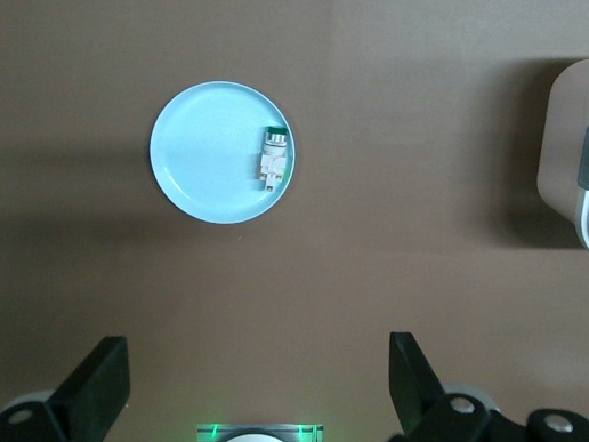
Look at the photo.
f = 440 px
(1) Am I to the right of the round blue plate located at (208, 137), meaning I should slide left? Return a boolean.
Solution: true
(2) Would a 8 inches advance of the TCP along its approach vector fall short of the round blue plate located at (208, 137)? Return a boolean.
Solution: true
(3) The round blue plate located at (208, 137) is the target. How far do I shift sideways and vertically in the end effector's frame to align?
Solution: left 3.8 inches / up 3.0 inches
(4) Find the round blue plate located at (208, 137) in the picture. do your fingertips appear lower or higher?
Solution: lower
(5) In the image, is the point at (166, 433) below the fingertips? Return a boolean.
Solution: true
